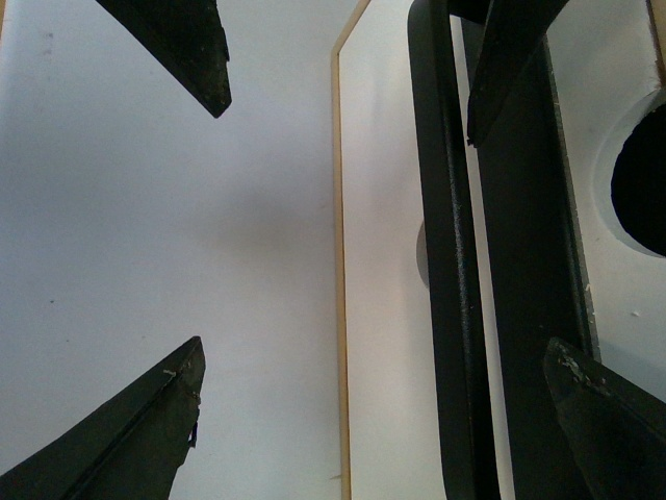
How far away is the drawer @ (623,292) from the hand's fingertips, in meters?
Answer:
0.062 m
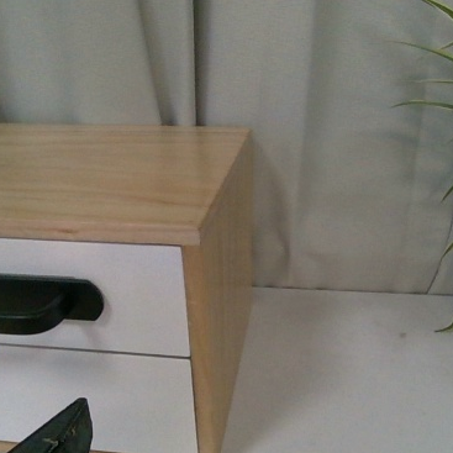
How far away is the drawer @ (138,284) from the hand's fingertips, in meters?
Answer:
0.208 m
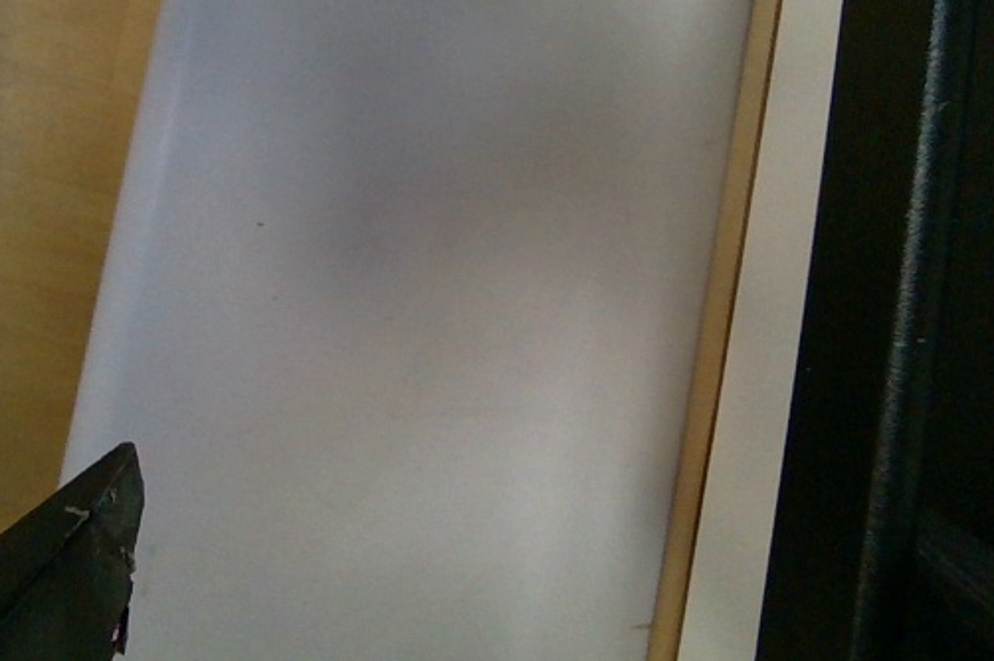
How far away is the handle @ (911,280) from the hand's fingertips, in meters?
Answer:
0.056 m
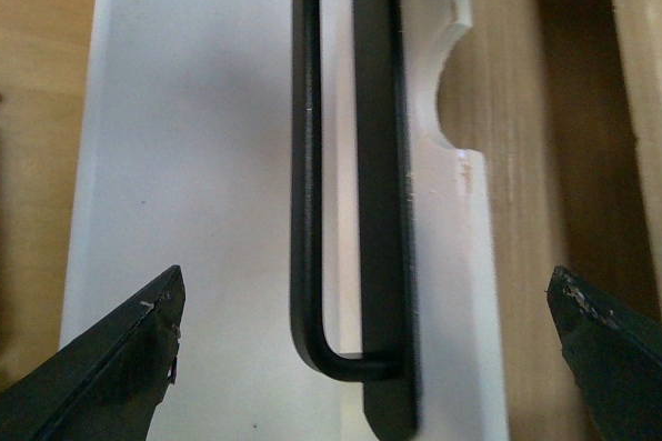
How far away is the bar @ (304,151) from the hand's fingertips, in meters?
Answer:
0.053 m
